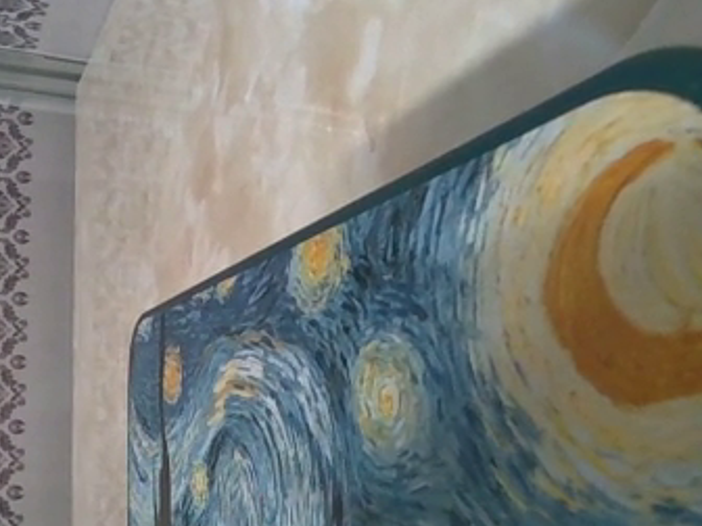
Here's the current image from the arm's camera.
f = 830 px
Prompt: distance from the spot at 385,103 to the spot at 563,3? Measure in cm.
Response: 7.2 cm.

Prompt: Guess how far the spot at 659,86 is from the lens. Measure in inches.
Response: 2.8 in.

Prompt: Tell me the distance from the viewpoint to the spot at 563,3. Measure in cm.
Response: 19.1 cm.

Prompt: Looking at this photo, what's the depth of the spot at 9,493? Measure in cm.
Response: 68.7 cm.

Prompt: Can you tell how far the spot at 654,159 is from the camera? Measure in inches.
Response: 2.8 in.

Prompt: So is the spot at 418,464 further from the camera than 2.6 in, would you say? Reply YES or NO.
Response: YES.

